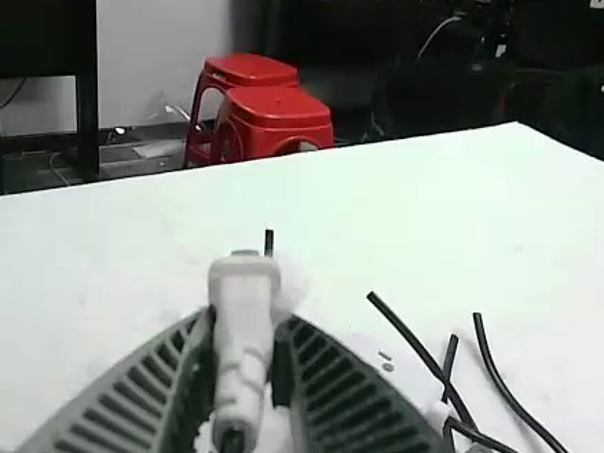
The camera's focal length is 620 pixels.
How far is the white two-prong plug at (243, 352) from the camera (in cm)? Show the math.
Real span: about 1.1 cm
Endpoints: (215, 352), (271, 352)
Span in pixels = 271 - 215 = 56 px
Distance from the camera = focal length * real span / span in pixels = 620 * 1.1 / 56 = 12.2 cm
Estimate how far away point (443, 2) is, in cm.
221.2
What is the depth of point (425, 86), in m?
2.000
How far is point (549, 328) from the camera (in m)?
0.379
